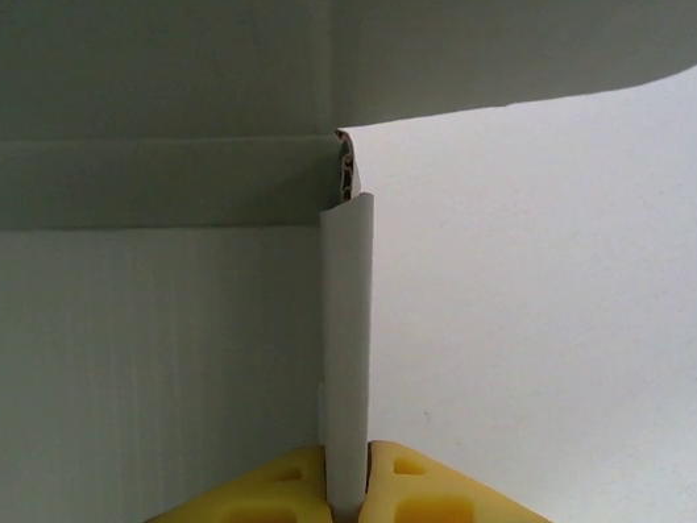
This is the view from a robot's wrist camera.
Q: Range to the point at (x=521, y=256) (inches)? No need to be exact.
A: 6in
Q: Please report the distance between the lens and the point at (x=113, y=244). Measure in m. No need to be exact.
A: 0.11m
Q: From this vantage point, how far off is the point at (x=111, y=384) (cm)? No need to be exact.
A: 11cm
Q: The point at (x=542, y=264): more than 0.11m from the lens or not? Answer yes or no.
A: yes
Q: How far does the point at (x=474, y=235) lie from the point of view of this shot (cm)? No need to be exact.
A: 16cm
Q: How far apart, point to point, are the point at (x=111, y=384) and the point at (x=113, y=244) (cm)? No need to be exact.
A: 3cm
